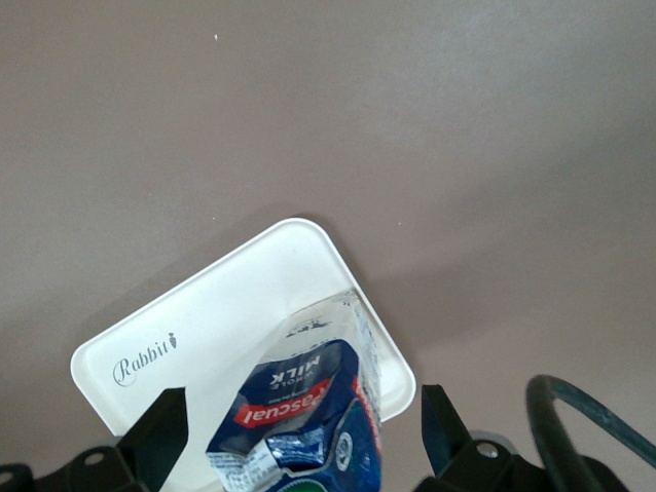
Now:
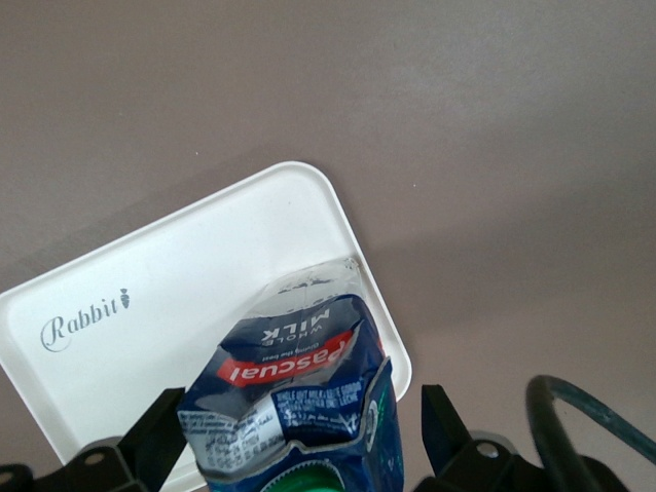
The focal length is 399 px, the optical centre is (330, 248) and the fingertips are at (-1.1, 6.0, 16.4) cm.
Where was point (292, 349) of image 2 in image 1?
[290, 393]
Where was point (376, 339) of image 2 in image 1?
[350, 380]
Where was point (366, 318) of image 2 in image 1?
[343, 366]
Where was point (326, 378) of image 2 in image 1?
[301, 424]
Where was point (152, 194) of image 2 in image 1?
[183, 255]
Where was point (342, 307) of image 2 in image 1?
[328, 354]
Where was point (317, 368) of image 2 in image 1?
[303, 411]
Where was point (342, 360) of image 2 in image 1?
[314, 407]
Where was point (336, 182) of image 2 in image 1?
[332, 229]
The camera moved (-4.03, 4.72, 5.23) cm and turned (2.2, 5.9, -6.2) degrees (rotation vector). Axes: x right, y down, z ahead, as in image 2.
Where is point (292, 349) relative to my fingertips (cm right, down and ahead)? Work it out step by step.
Match in image 1: (290, 393)
Lens distortion: small
With the camera's turn undone = (290, 393) rotated by (-2.2, -5.9, 6.2) degrees = (230, 406)
Shift in x = 230 - 292 = -62 px
Pixels from centre = 230 - 330 = -100 px
Depth = (focal length * move right - pixels from centre * move ahead) / shift = (399 * (-4.03) - (-100) * 5.23) / (-62) = (-1607.97 - (-523)) / (-62) = -1084.97 / (-62) = 17.5 cm
Right of the camera = (x - centre x) * depth / focal length = (292 - 330) * 17.5 / 399 = -1.7 cm
Down from the camera = (y - centre y) * depth / focal length = (349 - 248) * 17.5 / 399 = 4.4 cm
Offset = (right, down, depth) - fingertips = (-1.7, 4.4, 17.5) - (-1.1, 6.0, 16.4) = (-0.6, -1.6, 1.1) cm
If I closed now, would that point be between the fingertips? maybe
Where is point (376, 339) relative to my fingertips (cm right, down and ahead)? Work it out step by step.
Match in image 1: (350, 380)
Lens distortion: small
With the camera's turn undone = (350, 380) rotated by (-2.2, -5.9, 6.2) degrees = (293, 397)
Shift in x = 293 - 376 = -83 px
Pixels from centre = 293 - 330 = -37 px
Depth = (focal length * move right - pixels from centre * move ahead) / shift = (399 * (-4.03) - (-37) * 5.23) / (-83) = (-1607.97 - (-193.51)) / (-83) = -1414.46 / (-83) = 17.0 cm
Right of the camera = (x - centre x) * depth / focal length = (376 - 330) * 17.0 / 399 = 2.0 cm
Down from the camera = (y - centre y) * depth / focal length = (339 - 248) * 17.0 / 399 = 3.9 cm
Offset = (right, down, depth) - fingertips = (2.0, 3.9, 17.0) - (-1.1, 6.0, 16.4) = (3.1, -2.1, 0.6) cm
If I closed now, would that point be between the fingertips? no
